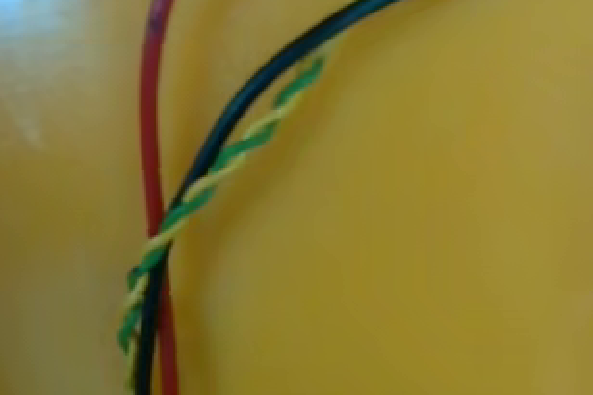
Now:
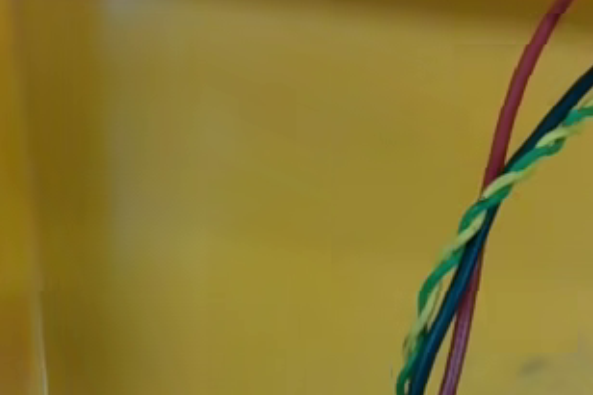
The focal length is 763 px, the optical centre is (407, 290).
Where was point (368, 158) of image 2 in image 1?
[579, 240]
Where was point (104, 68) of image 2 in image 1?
out of view
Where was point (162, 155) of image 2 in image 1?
[87, 353]
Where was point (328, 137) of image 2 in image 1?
[472, 215]
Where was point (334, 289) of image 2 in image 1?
out of view
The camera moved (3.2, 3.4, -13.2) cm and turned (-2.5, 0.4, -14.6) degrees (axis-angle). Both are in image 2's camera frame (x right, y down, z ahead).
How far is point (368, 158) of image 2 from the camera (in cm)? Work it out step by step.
Match in image 1: (579, 240)
Lens distortion: small
Corrected for the turn = (579, 240) rotated by (2.5, -0.4, 14.6) degrees = (585, 251)
Shift in x = 585 − 368 = 217 px
Pixels from centre = 585 − 407 = 178 px
Depth = (focal length × move right − pixels from centre × move ahead) / shift = (763 × 3.2 − 178 × (-13.2)) / 217 = (2441.6 − (-2349.6)) / 217 = 4791.2 / 217 = 22.1 cm
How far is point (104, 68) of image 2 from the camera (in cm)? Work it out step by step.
Match in image 1: out of view, so can't triangulate
Depth by eye ≈ 21.8 cm
